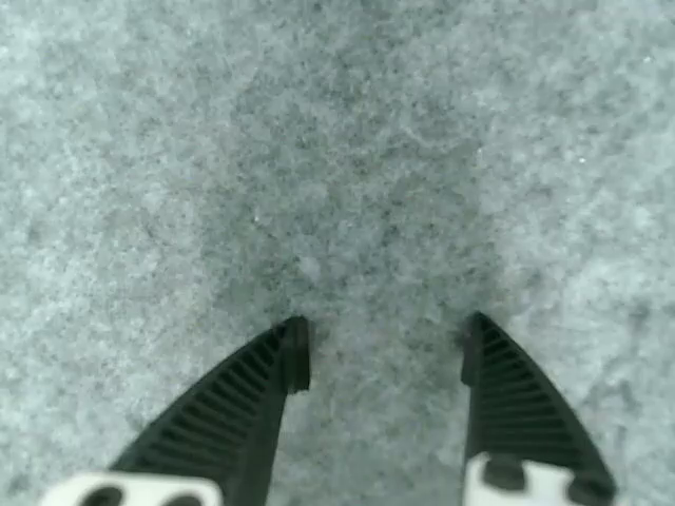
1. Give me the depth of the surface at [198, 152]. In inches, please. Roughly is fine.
4 inches
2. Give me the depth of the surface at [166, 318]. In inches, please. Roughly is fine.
5 inches
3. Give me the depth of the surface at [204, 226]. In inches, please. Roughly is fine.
5 inches
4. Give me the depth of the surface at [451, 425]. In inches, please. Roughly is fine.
5 inches
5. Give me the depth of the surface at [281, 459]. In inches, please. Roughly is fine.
5 inches
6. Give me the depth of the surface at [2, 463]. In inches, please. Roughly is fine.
5 inches
